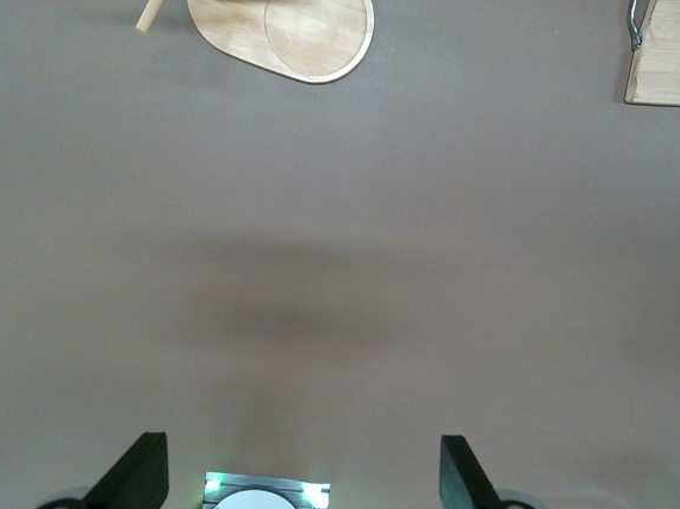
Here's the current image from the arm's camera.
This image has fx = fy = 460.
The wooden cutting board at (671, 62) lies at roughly 564mm from the camera.
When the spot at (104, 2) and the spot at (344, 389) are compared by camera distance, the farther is the spot at (344, 389).
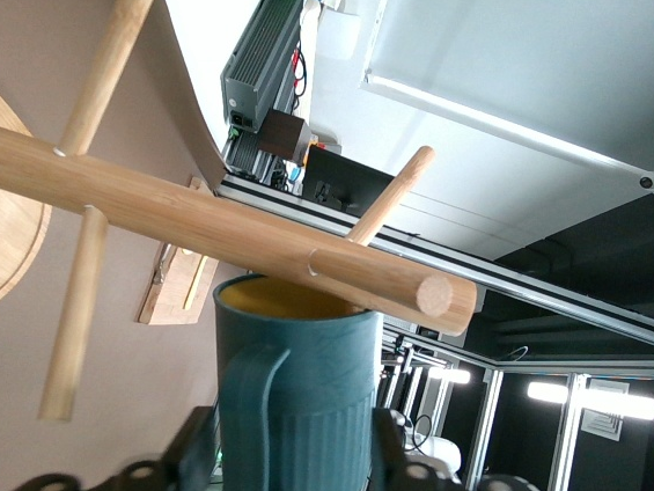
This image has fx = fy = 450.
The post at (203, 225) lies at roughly 175mm from the camera.
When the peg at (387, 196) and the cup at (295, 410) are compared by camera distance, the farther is the peg.
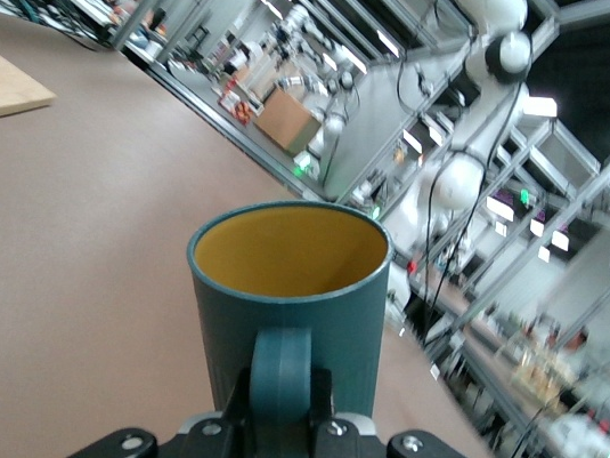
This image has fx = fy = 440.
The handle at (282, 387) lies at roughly 121mm from the camera.
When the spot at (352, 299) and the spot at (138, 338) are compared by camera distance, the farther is the spot at (138, 338).
